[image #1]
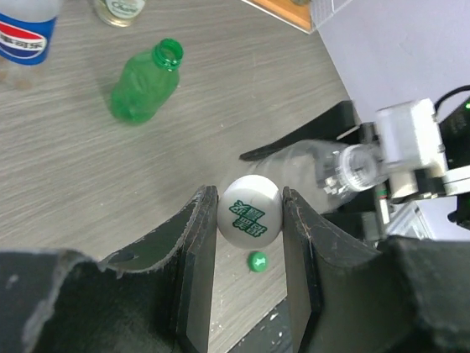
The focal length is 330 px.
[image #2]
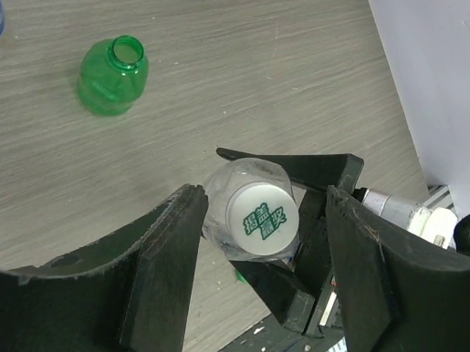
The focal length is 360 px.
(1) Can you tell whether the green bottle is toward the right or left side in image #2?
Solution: Left
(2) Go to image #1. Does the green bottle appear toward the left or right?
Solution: Left
